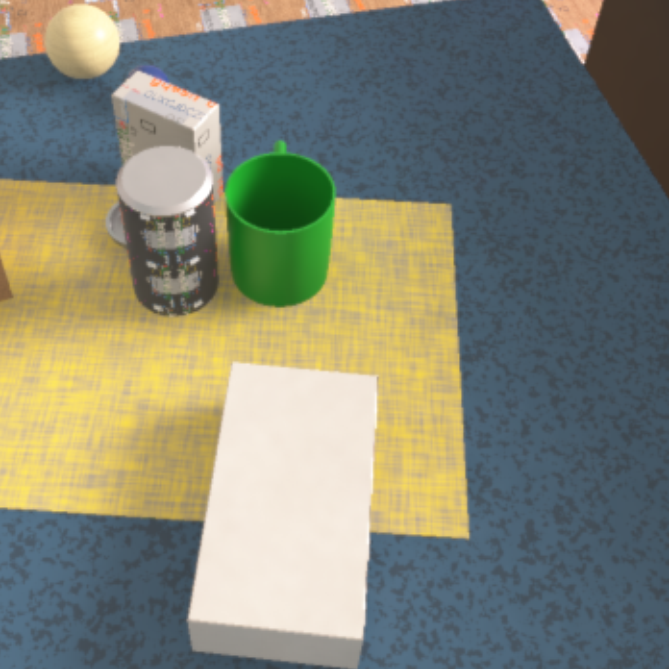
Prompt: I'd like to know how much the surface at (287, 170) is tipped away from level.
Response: 90°.

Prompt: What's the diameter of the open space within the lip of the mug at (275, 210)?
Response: 7.6 centimetres.

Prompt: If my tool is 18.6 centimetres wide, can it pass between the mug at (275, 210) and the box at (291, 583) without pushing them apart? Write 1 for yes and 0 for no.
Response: 0

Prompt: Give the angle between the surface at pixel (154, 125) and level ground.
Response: 89°.

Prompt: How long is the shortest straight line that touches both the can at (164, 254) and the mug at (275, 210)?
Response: 0.9 centimetres.

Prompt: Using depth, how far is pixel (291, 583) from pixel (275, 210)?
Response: 31.3 centimetres.

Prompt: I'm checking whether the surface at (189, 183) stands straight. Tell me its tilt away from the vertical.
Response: 89°.

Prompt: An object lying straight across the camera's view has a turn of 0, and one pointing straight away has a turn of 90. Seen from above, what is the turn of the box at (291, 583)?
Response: 86°.

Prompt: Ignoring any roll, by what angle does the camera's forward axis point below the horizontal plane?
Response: 55°.

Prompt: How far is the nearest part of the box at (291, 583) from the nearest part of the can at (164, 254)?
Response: 8.1 centimetres.

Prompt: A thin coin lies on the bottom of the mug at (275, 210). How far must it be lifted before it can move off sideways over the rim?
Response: 8.6 centimetres.

